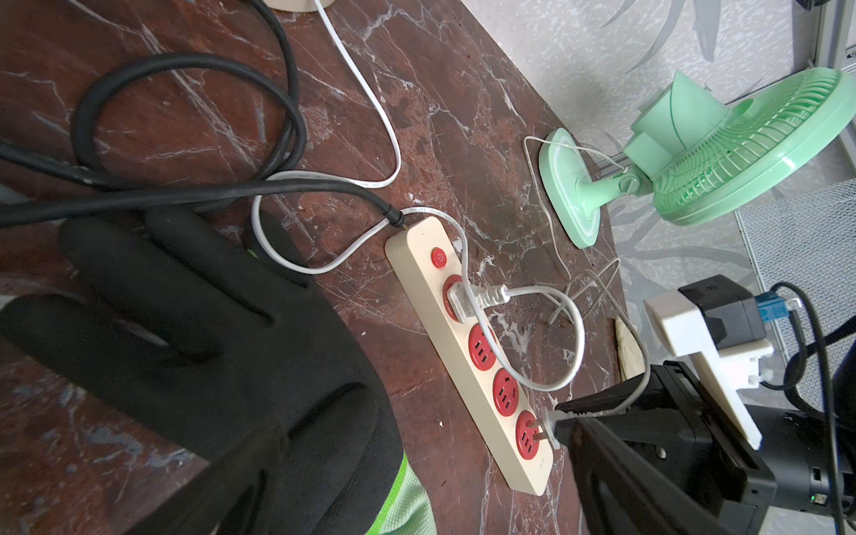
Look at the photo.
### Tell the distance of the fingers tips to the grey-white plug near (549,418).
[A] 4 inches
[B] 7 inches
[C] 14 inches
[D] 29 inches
B

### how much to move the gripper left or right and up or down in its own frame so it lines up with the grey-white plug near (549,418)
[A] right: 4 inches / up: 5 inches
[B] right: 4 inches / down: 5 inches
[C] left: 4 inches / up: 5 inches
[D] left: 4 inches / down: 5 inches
B

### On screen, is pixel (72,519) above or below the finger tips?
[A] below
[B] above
A

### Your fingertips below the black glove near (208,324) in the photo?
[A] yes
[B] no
A

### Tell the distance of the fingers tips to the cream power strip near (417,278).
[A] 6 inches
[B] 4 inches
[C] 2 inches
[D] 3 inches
A

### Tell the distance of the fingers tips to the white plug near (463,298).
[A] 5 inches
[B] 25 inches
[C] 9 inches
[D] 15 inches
A

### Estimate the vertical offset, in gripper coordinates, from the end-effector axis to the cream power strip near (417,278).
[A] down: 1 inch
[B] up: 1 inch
A

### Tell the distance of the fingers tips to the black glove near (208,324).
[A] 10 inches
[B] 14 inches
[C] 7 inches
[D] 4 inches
D

